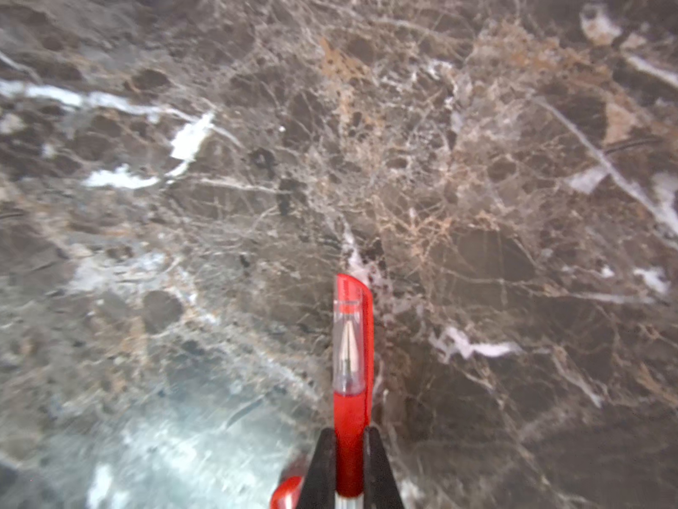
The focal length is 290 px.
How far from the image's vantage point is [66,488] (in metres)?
0.11

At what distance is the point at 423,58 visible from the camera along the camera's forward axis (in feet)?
0.37

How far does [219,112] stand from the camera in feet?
0.38

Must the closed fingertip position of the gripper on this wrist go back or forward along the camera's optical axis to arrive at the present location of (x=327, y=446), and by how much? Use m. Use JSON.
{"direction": "back", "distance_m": 0.018}

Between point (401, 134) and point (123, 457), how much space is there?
0.16 metres

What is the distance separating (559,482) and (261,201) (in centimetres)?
14.8

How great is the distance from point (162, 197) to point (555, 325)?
0.16m

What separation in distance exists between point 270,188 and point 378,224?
4.5 centimetres

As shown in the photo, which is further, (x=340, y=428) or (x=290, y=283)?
(x=290, y=283)

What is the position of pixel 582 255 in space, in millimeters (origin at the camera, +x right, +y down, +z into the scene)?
(92, 0, 105)

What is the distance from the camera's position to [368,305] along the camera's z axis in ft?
0.32

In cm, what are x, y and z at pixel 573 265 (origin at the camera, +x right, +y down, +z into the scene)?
(8.8, 0.4, 10.5)

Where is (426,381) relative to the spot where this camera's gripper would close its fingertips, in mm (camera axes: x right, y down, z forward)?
(30, -6, 12)

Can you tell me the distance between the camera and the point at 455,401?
106 millimetres

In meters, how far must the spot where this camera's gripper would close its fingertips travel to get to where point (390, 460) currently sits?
0.03

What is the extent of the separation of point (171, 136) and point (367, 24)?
0.293 feet

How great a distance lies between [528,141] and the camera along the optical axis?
0.11 meters

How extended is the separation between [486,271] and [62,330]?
16.8cm

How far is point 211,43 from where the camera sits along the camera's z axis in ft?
0.39

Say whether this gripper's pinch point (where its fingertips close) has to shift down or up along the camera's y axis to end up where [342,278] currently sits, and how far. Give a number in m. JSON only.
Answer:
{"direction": "up", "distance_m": 0.043}

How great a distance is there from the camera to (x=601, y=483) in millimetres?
101

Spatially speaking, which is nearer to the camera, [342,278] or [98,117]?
[342,278]

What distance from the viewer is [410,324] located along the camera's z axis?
0.11 metres

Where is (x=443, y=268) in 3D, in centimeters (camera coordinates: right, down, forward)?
(4.0, 0.5, 10.8)
